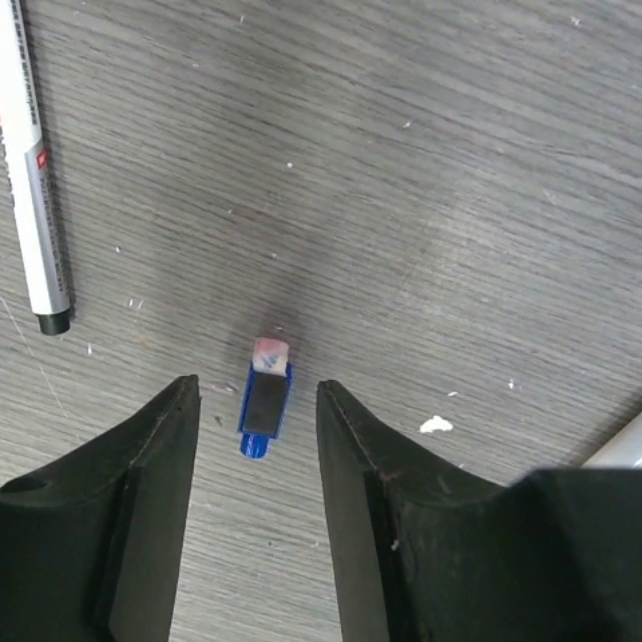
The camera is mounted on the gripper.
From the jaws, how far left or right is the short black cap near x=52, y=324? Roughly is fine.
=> For the short black cap near x=52, y=324: 6 centimeters to the left.
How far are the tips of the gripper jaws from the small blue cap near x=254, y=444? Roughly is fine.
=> The gap is 3 centimeters.
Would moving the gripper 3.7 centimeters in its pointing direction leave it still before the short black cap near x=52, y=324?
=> nope
